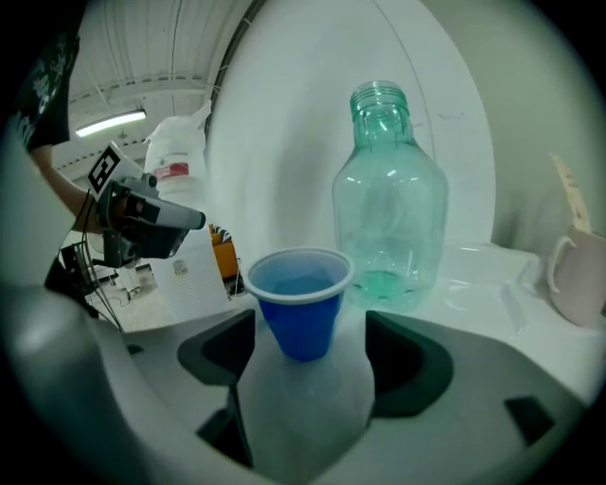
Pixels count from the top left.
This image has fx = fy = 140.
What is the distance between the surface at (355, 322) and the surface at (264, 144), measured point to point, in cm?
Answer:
69.7cm
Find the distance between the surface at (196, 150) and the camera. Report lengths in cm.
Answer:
47.7cm
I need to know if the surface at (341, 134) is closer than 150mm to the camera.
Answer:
no
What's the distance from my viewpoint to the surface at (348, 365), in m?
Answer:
0.078m
